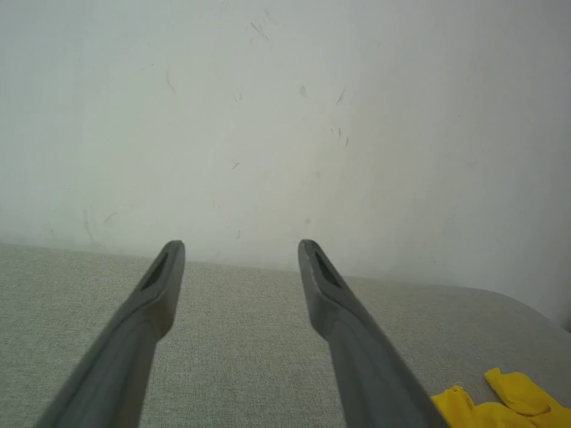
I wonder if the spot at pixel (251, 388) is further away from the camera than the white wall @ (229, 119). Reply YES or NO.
NO
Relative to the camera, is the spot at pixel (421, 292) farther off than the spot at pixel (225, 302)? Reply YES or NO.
YES
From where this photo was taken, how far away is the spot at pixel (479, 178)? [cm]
60.0 cm
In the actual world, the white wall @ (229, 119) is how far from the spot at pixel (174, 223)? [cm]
20.0 cm
